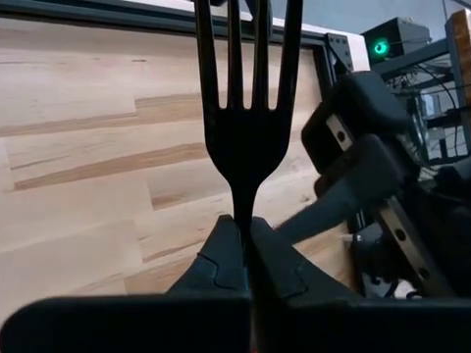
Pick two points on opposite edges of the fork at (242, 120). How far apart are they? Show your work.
True size ≈ 2.5 cm
Opposite edges: (204, 120), (290, 120)
Size in the image = 290 − 204 = 86 px
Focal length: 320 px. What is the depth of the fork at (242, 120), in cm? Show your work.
Depth = focal length × true size ÷ size in the image = 320 × 2.5 ÷ 86 = 9.3 cm
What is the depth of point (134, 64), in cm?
32.2
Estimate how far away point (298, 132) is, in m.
0.473
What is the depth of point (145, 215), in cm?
31.3
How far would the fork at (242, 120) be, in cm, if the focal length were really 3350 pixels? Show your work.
Depth = focal length × true size ÷ size in the image = 3350 × 2.5 ÷ 86 = 97.4 cm
